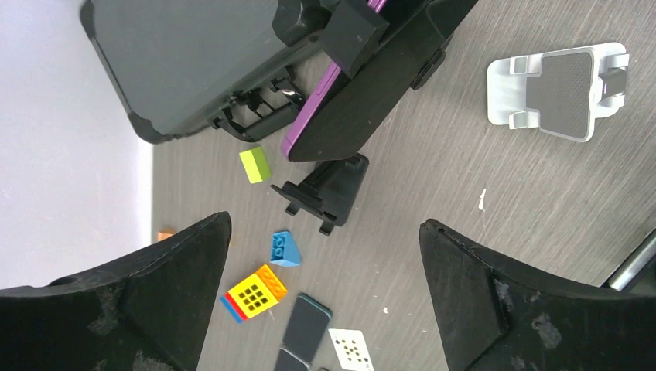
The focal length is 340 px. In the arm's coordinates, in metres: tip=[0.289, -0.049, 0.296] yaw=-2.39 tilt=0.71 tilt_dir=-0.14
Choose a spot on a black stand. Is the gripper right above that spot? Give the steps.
Black stand: pixel (343, 181)
Spot straight below the gripper: (445, 126)
Error right in the picture ≈ -0.125 m
Error up in the picture ≈ -0.086 m
Picture right, in the arm's axes = (cos(yaw), sin(yaw)) = (cos(-2.39), sin(-2.39)) = (-0.731, -0.683)
Picture up, in the arm's axes = (-sin(yaw), cos(yaw)) = (0.683, -0.731)
Move = error right * picture right + error up * picture up = -0.125 * (-0.731, -0.683) + (-0.086) * (0.683, -0.731) = (0.033, 0.148) m
Target = tip + move = (0.289, -0.049) + (0.033, 0.148) = (0.322, 0.099) m
Length of the move = sqrt(0.033^2 + 0.148^2) = 0.152 m
Lined up (within 0.02 m)? 0.152 >= 0.02, so no
